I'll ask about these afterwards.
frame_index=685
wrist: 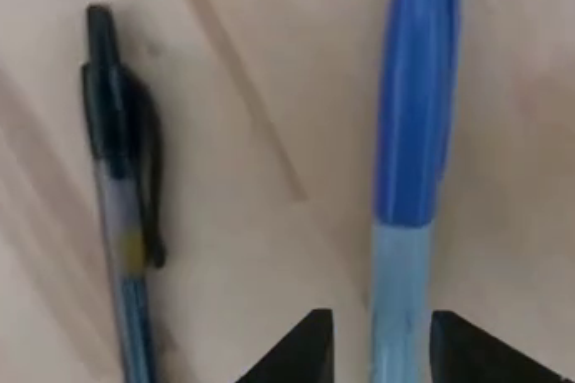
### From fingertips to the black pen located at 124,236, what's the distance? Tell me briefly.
I'd put it at 2.4 inches.

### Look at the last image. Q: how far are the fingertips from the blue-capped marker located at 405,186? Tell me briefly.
approx 1.1 inches

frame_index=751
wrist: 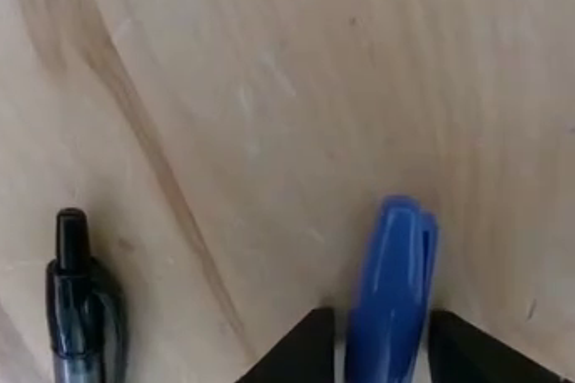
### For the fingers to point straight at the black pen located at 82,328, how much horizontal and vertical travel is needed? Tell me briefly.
That's 2.2 inches to the left and 0.2 inches up.

